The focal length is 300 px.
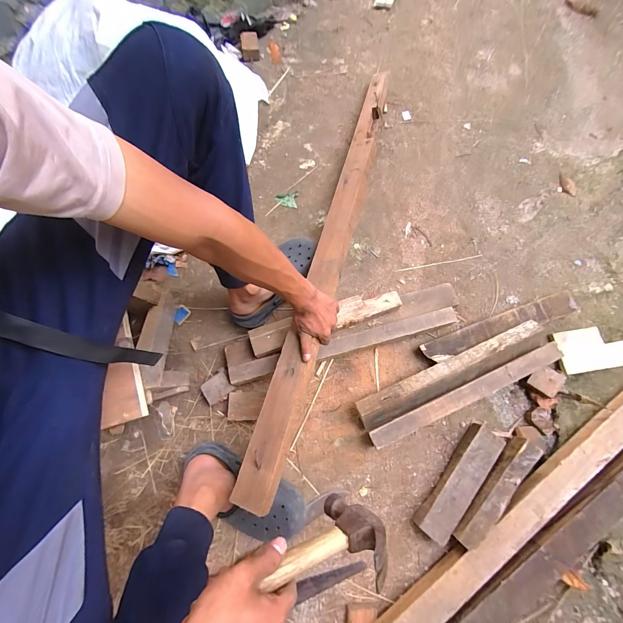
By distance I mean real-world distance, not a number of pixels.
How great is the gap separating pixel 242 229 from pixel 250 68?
2.985ft

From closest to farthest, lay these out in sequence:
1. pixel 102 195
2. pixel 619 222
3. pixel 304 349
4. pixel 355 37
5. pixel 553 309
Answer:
pixel 102 195, pixel 304 349, pixel 553 309, pixel 619 222, pixel 355 37

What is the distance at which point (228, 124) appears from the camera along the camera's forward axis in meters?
0.383

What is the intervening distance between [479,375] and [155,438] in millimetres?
758

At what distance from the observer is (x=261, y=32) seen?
1.005m

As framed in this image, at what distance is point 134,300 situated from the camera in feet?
2.108

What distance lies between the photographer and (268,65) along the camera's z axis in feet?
3.218

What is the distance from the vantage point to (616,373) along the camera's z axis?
2.398 ft

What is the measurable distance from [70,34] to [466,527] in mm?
1403

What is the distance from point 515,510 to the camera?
2.046 ft

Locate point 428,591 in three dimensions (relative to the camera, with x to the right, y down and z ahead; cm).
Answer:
(22.3, 53.3, 57.9)

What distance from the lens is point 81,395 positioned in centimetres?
35.7

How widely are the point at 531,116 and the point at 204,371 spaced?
47.02 inches

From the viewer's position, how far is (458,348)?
708 mm

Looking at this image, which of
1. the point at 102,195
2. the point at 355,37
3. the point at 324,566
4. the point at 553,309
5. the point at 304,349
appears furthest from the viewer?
the point at 355,37

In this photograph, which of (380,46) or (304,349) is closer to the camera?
(304,349)

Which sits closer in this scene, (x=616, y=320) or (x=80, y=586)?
(x=80, y=586)

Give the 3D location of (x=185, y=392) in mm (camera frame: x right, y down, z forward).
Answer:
(-305, 196, 736)

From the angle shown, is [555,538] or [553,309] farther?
[553,309]

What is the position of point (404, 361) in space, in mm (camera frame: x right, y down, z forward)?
(225, 121, 739)

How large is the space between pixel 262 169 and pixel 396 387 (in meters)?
0.688

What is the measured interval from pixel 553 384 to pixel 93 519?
2.917 ft

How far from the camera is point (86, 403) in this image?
362 millimetres
